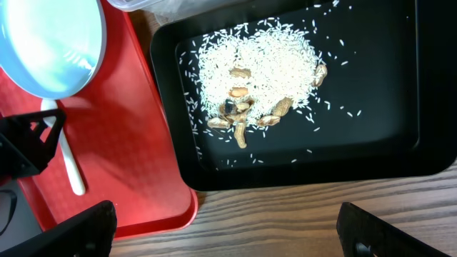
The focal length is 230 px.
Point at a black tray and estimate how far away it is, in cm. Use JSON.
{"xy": [390, 143], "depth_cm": 24.5}
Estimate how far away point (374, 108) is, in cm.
24.1
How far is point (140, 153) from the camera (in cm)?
32.5
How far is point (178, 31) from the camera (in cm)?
24.9
